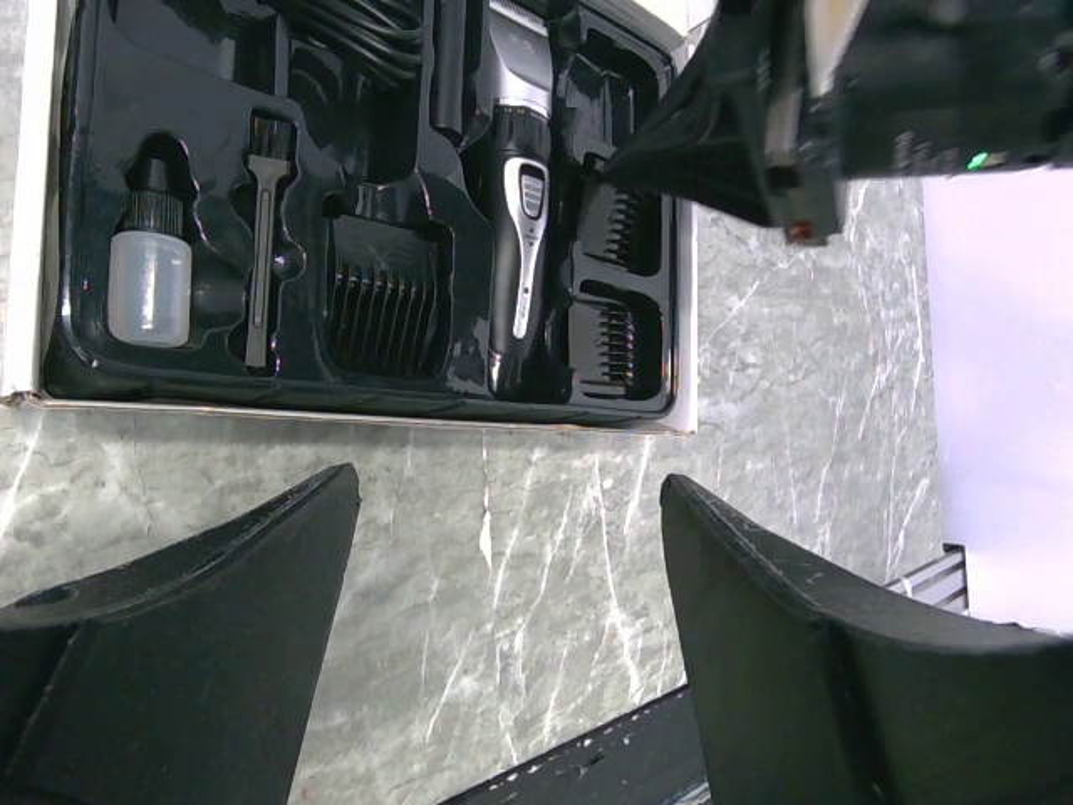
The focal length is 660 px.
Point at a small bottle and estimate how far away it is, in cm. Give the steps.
Position in the image: (151, 269)
Endpoints: (148, 346), (155, 160)
Size in pixels = sqrt((155 - 148)^2 + (346 - 160)^2) = 186 px
True size ≈ 5.4 cm
Depth = focal length * true size / size in pixels = 660 * 5.4 / 186 = 19.2 cm
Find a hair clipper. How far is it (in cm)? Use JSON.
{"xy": [515, 192], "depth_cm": 27.7}
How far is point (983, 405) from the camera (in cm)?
70.4
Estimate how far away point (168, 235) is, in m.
0.188
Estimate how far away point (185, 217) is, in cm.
19.2
